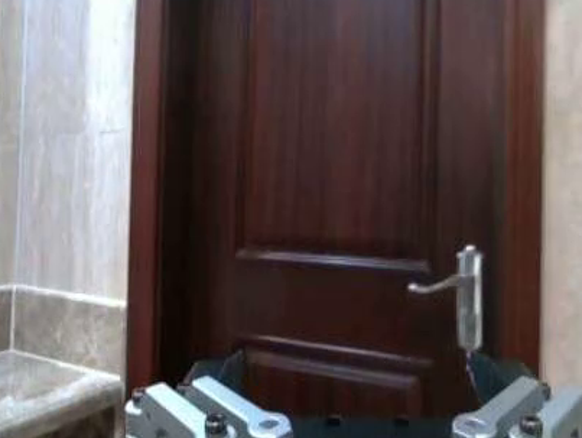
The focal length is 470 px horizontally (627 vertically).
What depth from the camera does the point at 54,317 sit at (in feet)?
3.773

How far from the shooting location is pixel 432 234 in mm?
874

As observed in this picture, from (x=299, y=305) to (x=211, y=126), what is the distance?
377 millimetres

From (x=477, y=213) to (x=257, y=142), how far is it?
483 millimetres

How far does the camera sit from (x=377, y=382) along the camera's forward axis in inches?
36.19

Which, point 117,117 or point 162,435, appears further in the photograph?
point 117,117

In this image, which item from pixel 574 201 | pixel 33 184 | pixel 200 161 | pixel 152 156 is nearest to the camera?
pixel 574 201

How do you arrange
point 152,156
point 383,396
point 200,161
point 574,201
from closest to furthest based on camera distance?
1. point 574,201
2. point 383,396
3. point 152,156
4. point 200,161

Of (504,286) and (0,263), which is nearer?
(504,286)

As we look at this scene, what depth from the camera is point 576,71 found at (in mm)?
686

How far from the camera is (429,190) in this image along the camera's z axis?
876mm

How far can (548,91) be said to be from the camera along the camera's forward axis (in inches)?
27.71

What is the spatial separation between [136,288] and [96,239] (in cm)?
16.2

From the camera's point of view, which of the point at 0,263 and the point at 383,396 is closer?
the point at 383,396

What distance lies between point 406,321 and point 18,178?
998mm

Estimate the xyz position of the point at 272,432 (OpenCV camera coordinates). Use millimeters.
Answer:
(-5, 42, 124)

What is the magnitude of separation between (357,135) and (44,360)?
828mm

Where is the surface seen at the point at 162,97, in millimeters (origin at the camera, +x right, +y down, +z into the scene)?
(-275, -197, 1033)

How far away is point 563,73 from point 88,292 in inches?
40.57

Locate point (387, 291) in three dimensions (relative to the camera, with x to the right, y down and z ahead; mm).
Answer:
(191, 106, 912)

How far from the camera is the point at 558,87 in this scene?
0.697m

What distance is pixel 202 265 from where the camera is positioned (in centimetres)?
110.7

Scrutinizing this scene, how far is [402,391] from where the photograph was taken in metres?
0.897
